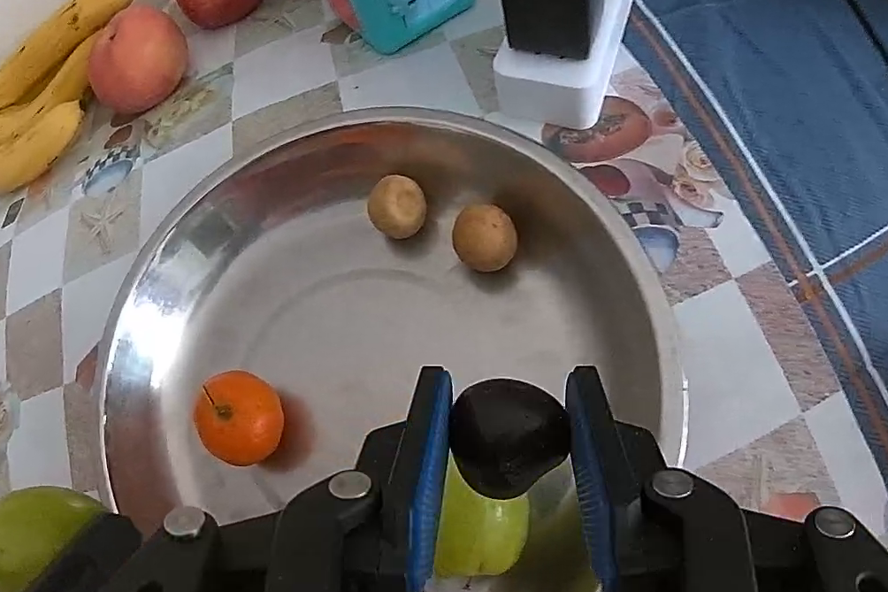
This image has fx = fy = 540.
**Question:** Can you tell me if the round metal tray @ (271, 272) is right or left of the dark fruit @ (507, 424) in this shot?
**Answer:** left

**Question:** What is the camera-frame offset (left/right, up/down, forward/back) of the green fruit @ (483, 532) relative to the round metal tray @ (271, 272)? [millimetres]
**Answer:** right: 99 mm, down: 73 mm, back: 87 mm

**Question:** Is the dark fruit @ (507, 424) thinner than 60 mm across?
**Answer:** yes

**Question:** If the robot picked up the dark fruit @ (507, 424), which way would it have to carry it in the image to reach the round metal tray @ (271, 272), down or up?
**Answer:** up

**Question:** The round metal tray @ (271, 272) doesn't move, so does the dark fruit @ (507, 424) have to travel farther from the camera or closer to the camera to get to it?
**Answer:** farther

